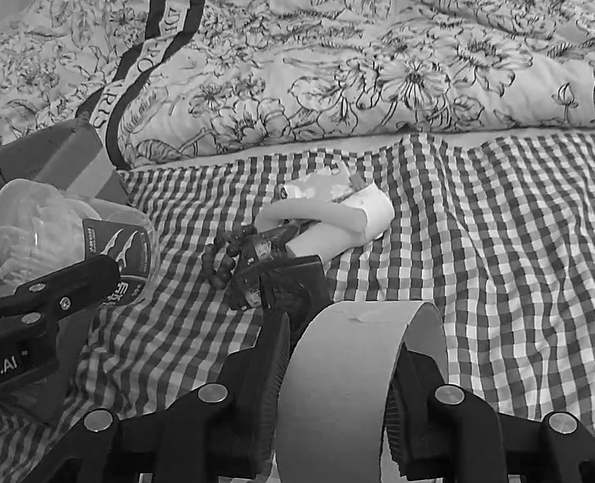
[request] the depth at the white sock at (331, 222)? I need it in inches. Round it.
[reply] ~13 inches
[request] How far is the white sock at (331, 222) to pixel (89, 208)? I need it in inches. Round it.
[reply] ~8 inches
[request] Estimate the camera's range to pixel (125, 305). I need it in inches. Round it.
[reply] ~14 inches
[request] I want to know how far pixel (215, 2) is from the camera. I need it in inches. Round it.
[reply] ~29 inches
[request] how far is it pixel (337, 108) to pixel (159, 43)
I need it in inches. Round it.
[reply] ~19 inches
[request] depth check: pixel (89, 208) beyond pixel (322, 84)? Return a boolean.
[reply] false
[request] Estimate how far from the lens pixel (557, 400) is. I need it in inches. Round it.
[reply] ~8 inches
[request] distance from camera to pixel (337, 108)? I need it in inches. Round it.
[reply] ~17 inches
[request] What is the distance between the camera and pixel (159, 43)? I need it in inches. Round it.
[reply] ~27 inches
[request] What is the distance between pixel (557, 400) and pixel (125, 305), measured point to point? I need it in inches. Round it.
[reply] ~15 inches
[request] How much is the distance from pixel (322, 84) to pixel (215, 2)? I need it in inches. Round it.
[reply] ~20 inches
